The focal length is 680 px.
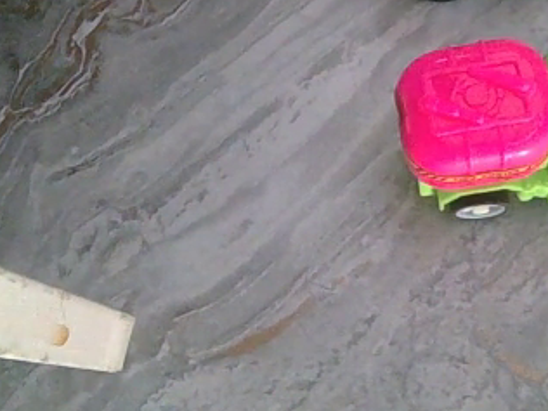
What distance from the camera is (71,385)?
147 mm

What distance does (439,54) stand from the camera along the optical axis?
125 mm

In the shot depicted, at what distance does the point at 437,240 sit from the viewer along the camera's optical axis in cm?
14.7

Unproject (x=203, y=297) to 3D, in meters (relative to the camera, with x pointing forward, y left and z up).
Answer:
(0.149, 0.015, -0.020)

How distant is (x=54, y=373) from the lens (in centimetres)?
14.8

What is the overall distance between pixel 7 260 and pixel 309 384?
72mm

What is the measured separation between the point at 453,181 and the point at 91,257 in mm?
81

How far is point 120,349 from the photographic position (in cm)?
13.7

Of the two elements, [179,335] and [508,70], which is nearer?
[508,70]

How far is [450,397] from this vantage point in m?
0.137

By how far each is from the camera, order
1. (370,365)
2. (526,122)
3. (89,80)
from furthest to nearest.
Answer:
(89,80), (370,365), (526,122)

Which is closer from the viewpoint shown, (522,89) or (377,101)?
(522,89)

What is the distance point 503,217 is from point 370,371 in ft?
0.146

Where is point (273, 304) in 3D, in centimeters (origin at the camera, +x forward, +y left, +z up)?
(14.7, 0.0, -2.1)

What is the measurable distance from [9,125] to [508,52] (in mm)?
115

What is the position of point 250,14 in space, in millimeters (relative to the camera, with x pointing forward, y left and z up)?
(168, 6, 47)

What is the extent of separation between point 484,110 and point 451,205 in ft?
0.094

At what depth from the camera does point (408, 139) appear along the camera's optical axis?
124 mm

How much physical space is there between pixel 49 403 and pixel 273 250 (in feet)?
0.184

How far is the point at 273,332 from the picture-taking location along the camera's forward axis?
0.477 ft

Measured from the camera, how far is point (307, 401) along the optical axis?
0.140 m

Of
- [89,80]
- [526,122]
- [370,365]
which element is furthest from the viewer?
[89,80]

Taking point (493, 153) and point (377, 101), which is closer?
point (493, 153)
